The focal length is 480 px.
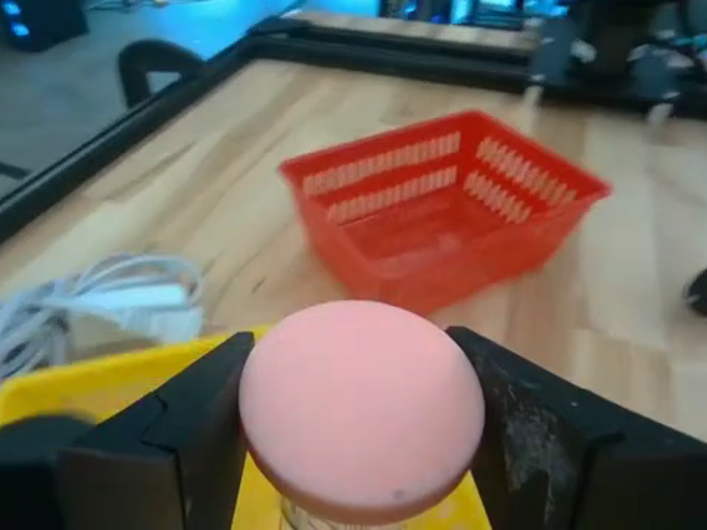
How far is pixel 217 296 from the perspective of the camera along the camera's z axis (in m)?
0.275

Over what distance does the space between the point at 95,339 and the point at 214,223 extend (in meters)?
0.128

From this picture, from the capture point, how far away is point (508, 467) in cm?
7.9

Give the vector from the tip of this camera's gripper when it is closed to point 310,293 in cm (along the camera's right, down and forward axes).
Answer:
(-2.6, -0.3, 17.0)

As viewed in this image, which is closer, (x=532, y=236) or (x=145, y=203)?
(x=532, y=236)

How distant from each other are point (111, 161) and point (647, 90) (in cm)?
46.9

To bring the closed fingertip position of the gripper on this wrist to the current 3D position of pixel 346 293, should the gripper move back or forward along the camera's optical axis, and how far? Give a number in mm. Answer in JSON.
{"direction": "forward", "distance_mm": 170}

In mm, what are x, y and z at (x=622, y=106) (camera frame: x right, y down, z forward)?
(245, -145, 459)

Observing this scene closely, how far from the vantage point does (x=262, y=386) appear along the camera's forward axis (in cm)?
8.1

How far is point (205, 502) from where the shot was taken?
0.219 feet

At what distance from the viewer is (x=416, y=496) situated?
0.229ft

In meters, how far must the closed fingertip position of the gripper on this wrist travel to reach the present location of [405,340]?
0.023

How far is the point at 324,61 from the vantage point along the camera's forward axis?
535 millimetres

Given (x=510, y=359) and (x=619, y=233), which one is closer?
(x=510, y=359)

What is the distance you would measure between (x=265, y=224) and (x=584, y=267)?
0.205 metres

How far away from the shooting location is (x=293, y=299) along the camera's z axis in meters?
0.276

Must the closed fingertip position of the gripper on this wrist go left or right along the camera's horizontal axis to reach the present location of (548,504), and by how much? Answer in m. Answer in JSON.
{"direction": "right", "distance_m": 0.027}

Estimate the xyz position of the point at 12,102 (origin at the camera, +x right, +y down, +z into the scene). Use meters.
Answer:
(-1.795, -0.859, 2.345)

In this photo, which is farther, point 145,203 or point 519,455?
point 145,203

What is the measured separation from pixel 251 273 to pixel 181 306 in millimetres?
61

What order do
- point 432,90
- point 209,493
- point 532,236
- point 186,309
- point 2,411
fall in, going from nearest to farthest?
point 209,493 < point 2,411 < point 186,309 < point 532,236 < point 432,90

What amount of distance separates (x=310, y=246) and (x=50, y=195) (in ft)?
0.660

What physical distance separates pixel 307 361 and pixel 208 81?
467 millimetres

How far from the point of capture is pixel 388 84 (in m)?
0.504

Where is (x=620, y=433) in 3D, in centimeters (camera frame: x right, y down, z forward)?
(3.4, 2.2, 6.3)

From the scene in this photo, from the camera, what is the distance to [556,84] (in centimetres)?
45.3

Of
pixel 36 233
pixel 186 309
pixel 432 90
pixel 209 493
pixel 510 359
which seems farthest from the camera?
pixel 432 90
